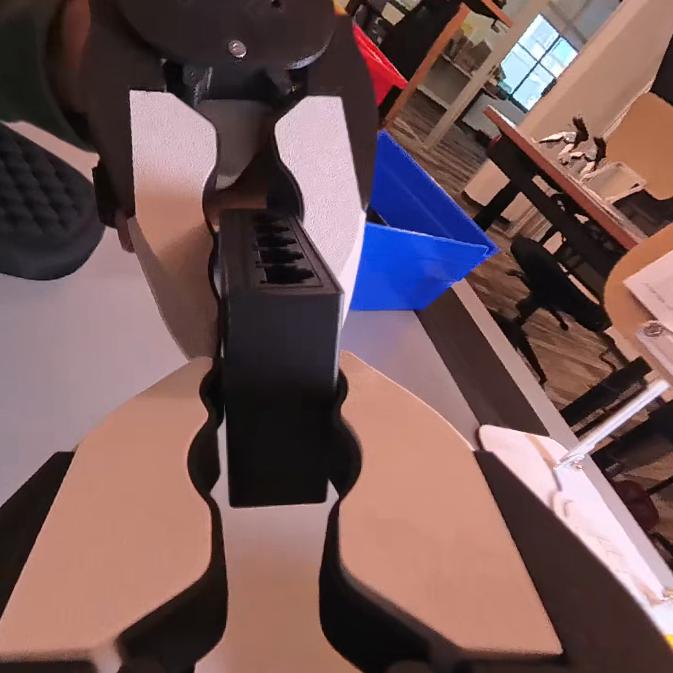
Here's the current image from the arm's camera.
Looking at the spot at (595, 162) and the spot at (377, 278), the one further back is the spot at (595, 162).
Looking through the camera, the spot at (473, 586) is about 6.9 centimetres away.
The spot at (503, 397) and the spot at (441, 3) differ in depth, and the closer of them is the spot at (503, 397).
